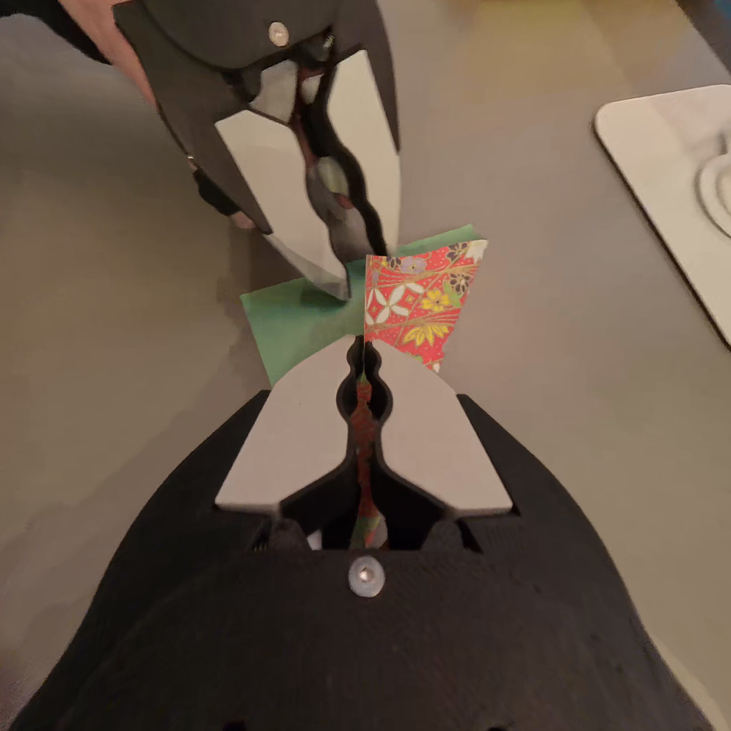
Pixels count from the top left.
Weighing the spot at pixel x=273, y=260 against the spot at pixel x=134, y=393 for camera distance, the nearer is the spot at pixel x=134, y=393.
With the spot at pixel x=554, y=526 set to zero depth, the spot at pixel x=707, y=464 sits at 4.6 in.
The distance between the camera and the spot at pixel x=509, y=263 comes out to 7.9 in.
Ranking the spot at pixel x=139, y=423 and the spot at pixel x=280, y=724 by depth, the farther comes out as the spot at pixel x=139, y=423.
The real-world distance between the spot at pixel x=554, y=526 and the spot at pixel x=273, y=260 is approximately 7.1 in.
